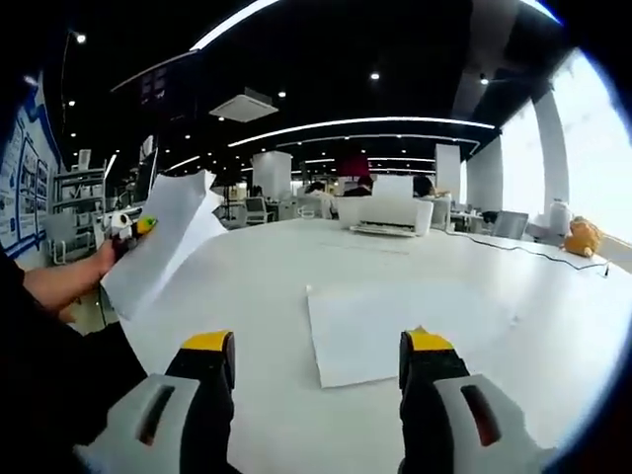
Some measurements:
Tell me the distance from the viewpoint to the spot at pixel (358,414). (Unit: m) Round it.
0.11 metres or so.
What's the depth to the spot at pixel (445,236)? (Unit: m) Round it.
I'd estimate 0.78 metres.
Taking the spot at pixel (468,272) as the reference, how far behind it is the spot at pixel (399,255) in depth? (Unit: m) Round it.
It's 0.15 metres farther away.
